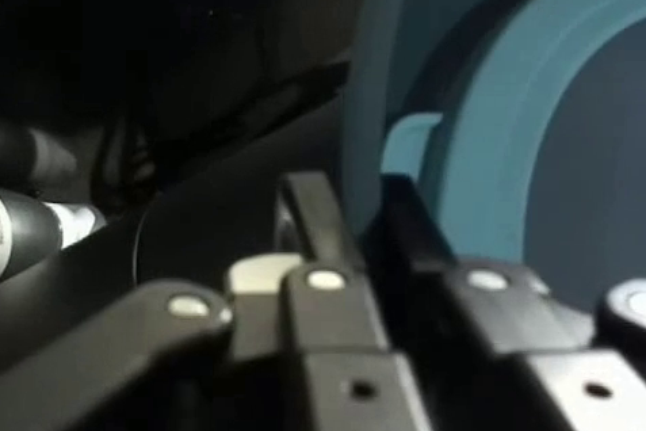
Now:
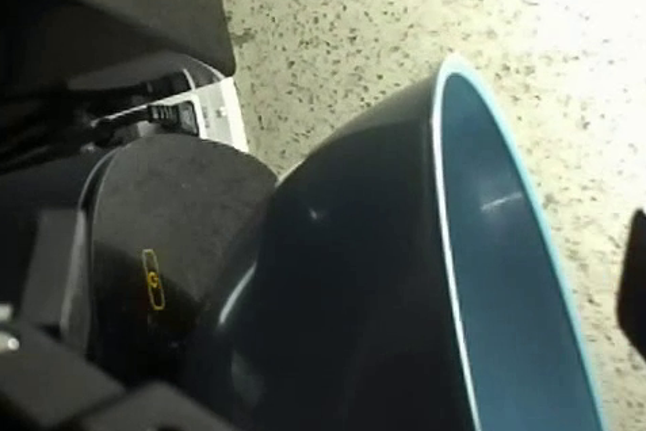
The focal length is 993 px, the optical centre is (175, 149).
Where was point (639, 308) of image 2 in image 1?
on the gripper
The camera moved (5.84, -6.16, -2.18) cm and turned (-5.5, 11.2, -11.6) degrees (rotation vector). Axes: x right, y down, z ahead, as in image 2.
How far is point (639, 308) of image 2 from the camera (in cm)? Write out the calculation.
Match in image 1: it moves with the camera, so can't triangulate
Depth by eye ~ 15.5 cm
